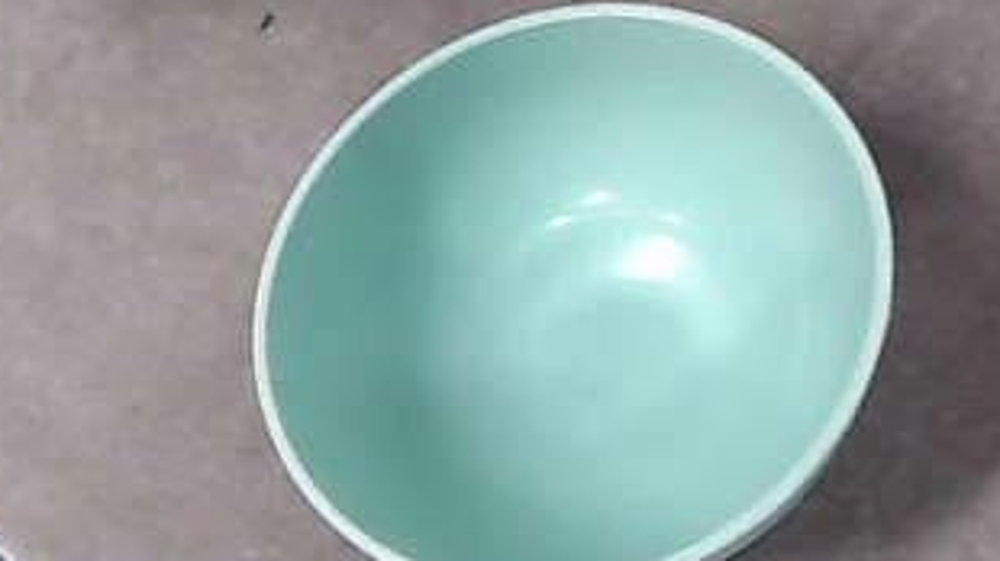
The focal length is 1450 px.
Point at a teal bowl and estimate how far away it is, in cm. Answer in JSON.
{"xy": [572, 307], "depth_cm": 32.6}
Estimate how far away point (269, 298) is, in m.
0.299
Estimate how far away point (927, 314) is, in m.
0.297
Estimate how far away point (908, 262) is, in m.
0.302
